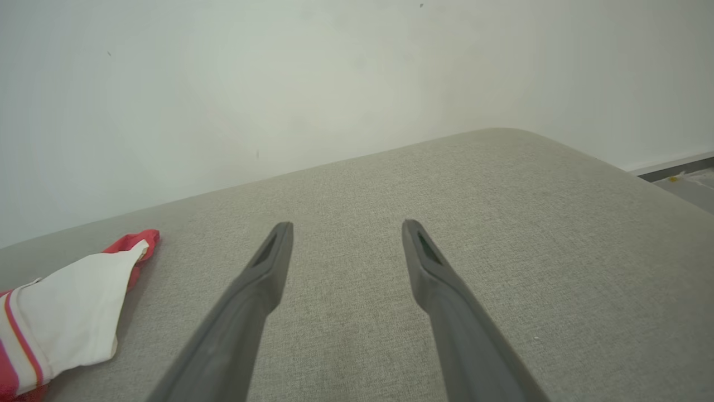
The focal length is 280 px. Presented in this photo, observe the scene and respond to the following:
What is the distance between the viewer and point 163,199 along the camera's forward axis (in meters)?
0.60

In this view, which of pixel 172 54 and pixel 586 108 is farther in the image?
pixel 586 108

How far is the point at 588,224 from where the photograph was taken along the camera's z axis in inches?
8.78

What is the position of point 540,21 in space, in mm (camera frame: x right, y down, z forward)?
(342, -382, 496)

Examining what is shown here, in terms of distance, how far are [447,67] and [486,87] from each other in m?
0.10

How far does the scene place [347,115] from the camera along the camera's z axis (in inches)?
21.75

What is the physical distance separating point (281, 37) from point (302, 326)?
1.648ft

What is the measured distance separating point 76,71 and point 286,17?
39.6cm

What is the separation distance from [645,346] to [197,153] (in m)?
0.68

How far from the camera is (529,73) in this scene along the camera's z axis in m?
0.54

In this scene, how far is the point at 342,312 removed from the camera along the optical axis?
7.67 inches

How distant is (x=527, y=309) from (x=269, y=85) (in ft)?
1.77

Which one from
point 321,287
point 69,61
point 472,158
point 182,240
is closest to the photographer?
point 321,287

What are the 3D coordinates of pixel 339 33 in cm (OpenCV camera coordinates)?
(-3.5, -34.1, 48.1)

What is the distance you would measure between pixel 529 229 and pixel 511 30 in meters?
0.48

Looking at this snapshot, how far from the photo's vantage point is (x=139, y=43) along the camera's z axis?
454mm

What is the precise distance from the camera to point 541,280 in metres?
0.19

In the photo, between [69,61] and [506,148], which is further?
[69,61]

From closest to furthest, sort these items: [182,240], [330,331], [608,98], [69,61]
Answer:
[330,331]
[182,240]
[69,61]
[608,98]

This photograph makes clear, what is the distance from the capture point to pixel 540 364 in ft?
0.49

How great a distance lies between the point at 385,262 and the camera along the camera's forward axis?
22.4cm

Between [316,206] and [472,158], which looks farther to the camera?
[472,158]

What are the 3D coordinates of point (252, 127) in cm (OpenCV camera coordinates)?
(-21.5, -19.4, 54.5)
